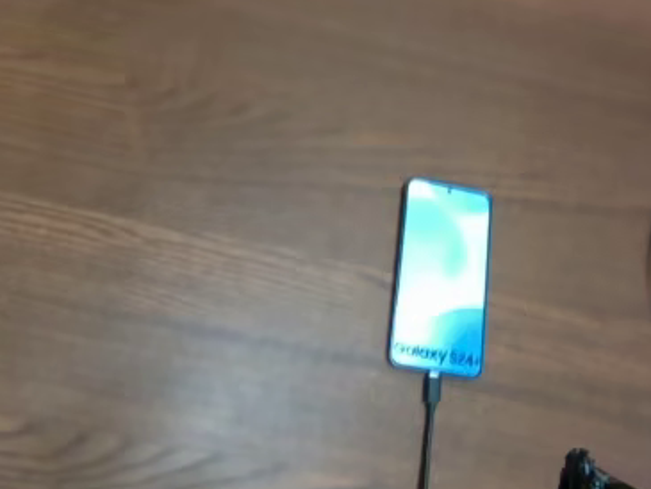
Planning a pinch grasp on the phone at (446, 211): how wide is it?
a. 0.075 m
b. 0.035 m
a

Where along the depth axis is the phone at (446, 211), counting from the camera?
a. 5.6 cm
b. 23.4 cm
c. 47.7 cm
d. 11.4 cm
c

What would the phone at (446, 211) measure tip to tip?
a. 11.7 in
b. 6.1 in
b

